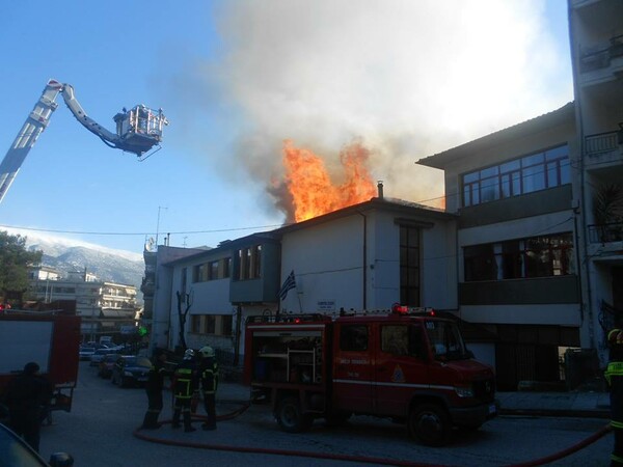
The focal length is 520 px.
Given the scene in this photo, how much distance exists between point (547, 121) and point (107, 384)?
2245 centimetres

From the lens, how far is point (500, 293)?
20.2 meters

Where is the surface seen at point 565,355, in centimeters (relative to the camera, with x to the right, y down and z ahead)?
(768, 369, 1584)

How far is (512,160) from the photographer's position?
800 inches

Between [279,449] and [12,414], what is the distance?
13.5ft

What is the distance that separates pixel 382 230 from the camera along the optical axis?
65.1 ft

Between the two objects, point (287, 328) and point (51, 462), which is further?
point (287, 328)

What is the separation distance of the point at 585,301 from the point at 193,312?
25.6 m

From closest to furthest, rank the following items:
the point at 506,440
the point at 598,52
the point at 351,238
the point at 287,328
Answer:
the point at 506,440, the point at 287,328, the point at 598,52, the point at 351,238

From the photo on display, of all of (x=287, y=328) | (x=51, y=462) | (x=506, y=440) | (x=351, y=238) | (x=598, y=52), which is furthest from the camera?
(x=351, y=238)

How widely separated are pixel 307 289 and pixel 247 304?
5282mm

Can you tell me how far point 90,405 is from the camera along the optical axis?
1608 cm

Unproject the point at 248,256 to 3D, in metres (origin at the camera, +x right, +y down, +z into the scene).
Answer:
(-3.25, 1.21, 27.11)

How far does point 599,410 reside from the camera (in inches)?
464

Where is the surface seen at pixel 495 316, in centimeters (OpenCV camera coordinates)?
(714, 320, 2027)

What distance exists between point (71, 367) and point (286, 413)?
4.99 metres

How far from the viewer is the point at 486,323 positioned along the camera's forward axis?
20.7m

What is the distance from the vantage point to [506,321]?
19844 millimetres

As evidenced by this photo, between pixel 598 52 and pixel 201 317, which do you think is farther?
pixel 201 317

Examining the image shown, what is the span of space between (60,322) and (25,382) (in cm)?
429

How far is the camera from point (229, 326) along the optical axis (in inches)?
1198

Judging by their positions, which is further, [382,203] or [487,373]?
[382,203]

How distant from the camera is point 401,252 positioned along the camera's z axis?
2045 cm
